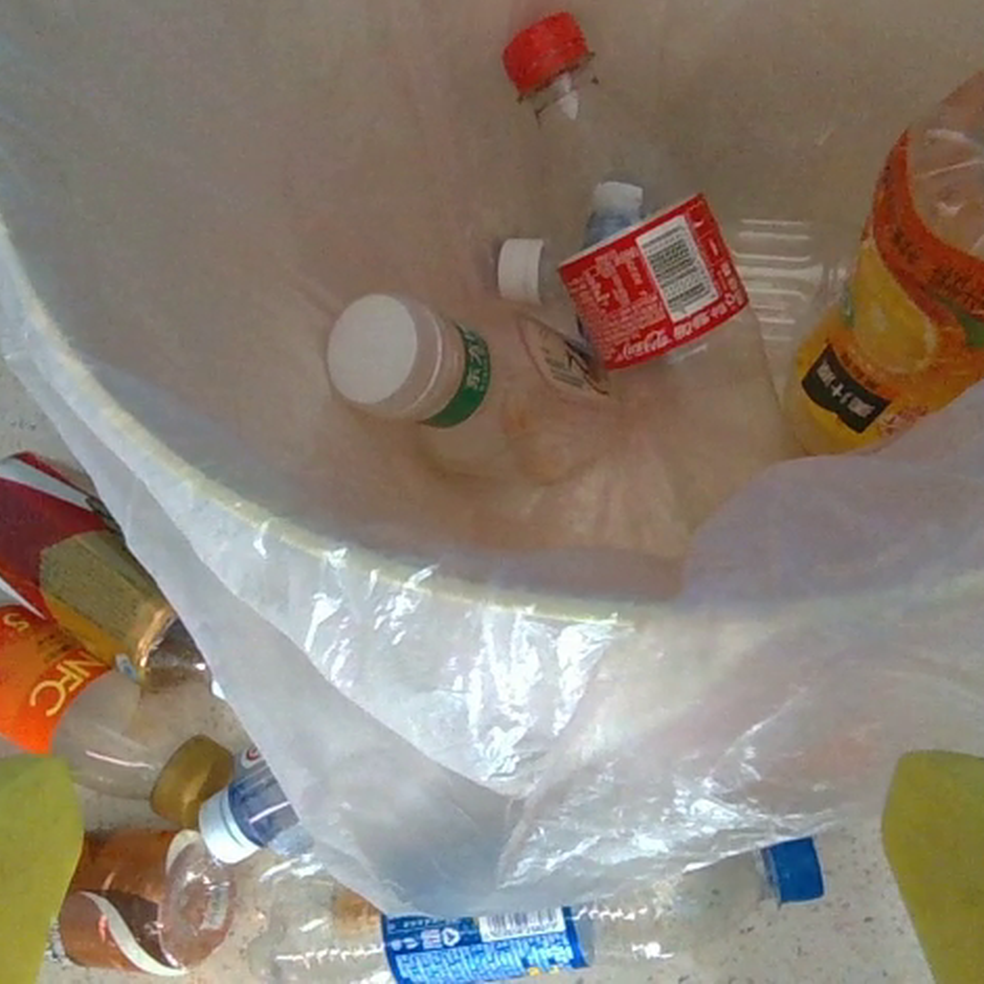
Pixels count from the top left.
Question: Turning the picture 90 degrees clockwise into portrait, which half would hold the blue-capped bottle at (325,936), the bottom or top?
Answer: Top

Question: If the picture were reflected across its vertical centre line, is the white-capped bottle at (511,403) then to the left or right of the blue-capped bottle at (325,936)?
Answer: Left

